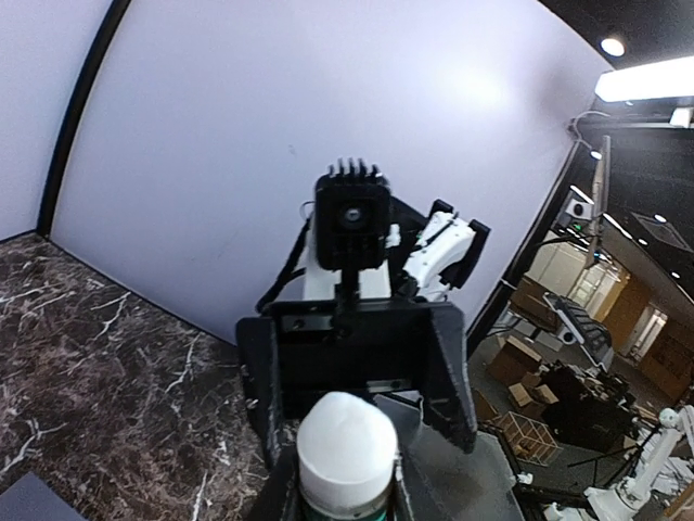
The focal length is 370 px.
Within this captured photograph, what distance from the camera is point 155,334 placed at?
0.617 m

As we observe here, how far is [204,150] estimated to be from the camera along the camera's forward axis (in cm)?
68.0

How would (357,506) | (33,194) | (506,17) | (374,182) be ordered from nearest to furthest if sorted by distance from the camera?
(357,506), (374,182), (506,17), (33,194)

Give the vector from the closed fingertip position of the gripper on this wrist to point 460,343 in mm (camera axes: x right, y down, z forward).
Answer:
(59, -13, 84)

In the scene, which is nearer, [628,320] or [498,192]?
[498,192]

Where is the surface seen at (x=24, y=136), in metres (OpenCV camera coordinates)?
(-0.631, -0.253, 0.533)

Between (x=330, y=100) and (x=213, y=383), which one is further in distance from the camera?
(x=330, y=100)

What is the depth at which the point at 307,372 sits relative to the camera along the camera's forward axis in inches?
8.27

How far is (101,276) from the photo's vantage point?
0.671 m

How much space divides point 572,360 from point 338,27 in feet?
13.496

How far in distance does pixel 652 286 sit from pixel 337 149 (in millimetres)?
5693

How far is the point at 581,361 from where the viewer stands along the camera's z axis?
3525mm

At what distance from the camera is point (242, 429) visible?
0.526m

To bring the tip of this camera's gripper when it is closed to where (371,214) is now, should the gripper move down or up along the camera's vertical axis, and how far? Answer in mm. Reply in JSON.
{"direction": "up", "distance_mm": 77}

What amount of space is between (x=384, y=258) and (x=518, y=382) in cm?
371.7

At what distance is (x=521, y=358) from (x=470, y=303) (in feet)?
10.127

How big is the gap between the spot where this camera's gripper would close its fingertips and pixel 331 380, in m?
0.123

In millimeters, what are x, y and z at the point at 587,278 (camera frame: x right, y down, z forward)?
(3486, 228, 4404)

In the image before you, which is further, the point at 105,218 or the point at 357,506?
the point at 105,218

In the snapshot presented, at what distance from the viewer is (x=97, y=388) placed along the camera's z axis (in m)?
0.437

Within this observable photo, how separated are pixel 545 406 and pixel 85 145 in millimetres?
3590

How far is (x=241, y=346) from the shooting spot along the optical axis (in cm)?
17.7

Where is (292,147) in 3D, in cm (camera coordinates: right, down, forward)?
(-8.6, -21.6, 67.6)

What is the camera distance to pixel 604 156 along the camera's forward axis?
0.522m

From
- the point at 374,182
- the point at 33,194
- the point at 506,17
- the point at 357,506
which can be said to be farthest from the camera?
the point at 33,194

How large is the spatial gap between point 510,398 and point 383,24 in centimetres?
341.8

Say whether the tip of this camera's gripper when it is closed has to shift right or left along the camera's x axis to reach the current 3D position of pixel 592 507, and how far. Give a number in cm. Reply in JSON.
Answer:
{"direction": "right", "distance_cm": 4.8}
